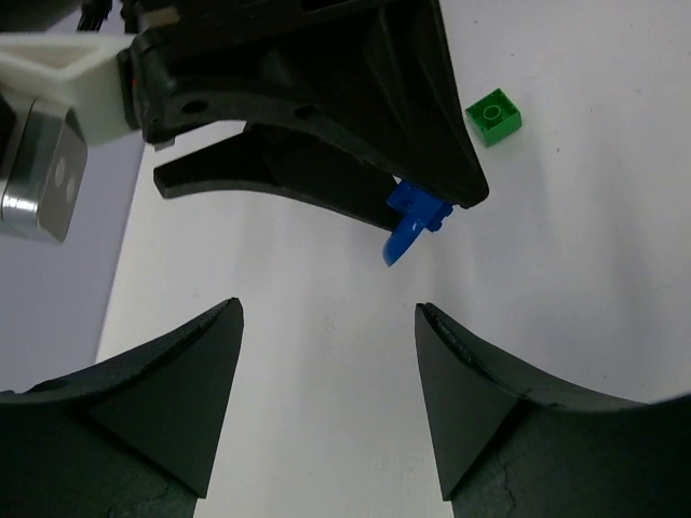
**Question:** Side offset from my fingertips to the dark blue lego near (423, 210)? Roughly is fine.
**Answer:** Right by 37 mm.

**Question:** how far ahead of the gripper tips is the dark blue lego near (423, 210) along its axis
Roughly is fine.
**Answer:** About 40 mm.

